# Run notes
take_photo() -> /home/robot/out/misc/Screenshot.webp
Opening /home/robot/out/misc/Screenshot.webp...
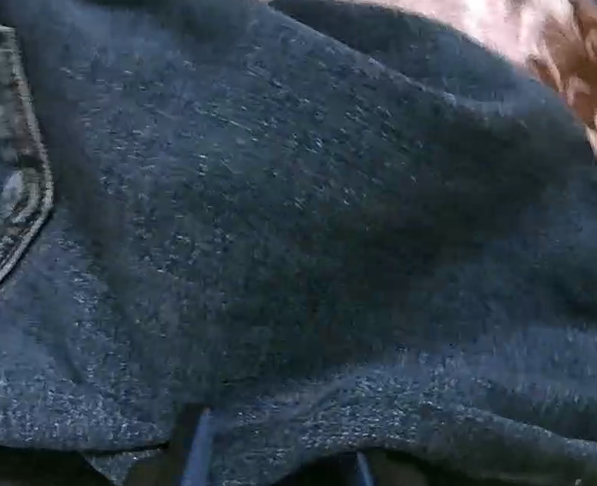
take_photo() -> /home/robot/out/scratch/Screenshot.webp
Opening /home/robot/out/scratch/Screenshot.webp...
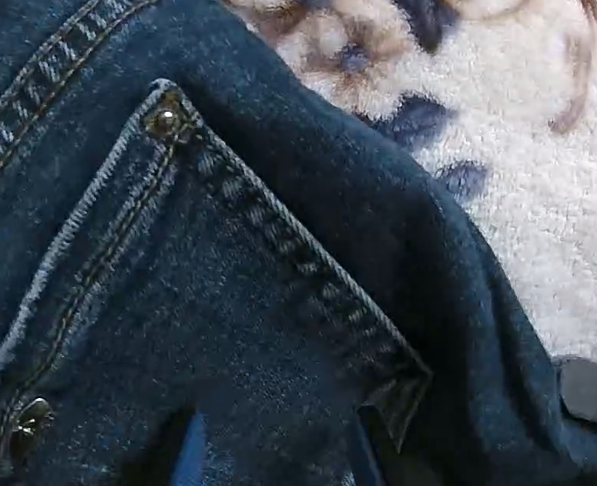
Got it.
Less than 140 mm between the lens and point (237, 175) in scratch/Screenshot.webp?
yes
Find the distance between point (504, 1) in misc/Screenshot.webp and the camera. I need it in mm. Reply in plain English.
The depth is 171 mm.
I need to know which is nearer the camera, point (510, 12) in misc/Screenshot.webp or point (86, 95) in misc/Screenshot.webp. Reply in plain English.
Point (86, 95) in misc/Screenshot.webp sits closer.
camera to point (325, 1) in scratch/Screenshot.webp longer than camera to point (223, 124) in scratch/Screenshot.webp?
yes
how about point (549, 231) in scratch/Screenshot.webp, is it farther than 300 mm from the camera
no
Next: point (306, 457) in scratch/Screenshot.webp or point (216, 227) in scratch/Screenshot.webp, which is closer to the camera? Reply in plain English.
Point (216, 227) in scratch/Screenshot.webp is closer to the camera.
